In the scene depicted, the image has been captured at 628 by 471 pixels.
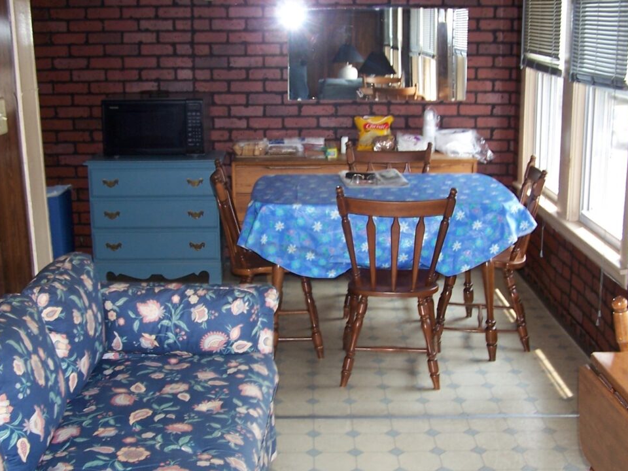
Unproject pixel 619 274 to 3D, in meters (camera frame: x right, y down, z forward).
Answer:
(1.24, 0.16, 3.41)

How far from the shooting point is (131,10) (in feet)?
16.7

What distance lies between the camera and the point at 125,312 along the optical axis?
283 cm

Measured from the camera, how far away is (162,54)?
5162mm

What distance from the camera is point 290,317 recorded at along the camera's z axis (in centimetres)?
447

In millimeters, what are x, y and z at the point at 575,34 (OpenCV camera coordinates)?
(1215, -930, 3919)

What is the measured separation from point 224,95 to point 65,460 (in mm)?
3408

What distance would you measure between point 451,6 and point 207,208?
190 centimetres

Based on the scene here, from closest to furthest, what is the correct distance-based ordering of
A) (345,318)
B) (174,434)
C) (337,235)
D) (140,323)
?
(174,434) < (140,323) < (337,235) < (345,318)

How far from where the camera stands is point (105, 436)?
224cm

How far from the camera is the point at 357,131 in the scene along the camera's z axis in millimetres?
5260

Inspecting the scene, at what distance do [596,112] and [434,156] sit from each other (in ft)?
3.62

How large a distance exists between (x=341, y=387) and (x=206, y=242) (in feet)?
5.23

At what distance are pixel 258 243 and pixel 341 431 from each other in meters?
0.86

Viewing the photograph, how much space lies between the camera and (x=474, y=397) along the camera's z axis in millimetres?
3463

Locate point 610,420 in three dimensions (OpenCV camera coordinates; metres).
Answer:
(0.67, 0.42, 1.90)

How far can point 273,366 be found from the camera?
110 inches

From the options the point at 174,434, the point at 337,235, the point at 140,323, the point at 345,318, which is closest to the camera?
the point at 174,434

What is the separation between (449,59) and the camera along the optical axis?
5.15m

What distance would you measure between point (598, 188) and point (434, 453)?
168 cm

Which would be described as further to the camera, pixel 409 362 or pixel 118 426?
pixel 409 362

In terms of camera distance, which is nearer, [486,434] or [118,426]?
[118,426]

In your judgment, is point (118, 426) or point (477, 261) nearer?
point (118, 426)
